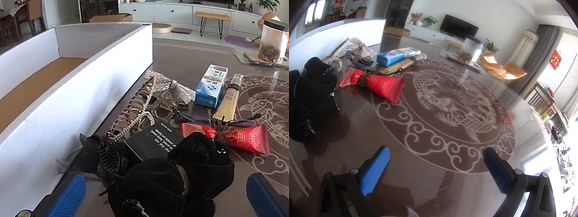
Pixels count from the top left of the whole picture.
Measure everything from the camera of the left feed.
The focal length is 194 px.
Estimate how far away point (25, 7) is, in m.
2.709
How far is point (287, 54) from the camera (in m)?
1.913
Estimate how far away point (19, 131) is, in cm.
13.7
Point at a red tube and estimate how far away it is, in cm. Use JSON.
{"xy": [232, 138], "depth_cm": 23.7}
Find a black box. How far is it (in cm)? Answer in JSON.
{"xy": [157, 140], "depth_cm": 21.5}
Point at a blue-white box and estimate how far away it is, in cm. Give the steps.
Location: (211, 85)
Endpoints: (199, 82), (222, 89)
Apparent size = sqrt((222 - 199)**2 + (89 - 82)**2) = 24 px
True size ~ 4.3 cm
Distance from the camera = focal length * true size / apparent size = 194 * 4.3 / 24 = 34.8 cm
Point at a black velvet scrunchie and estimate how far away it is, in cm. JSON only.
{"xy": [169, 190], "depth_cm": 12.6}
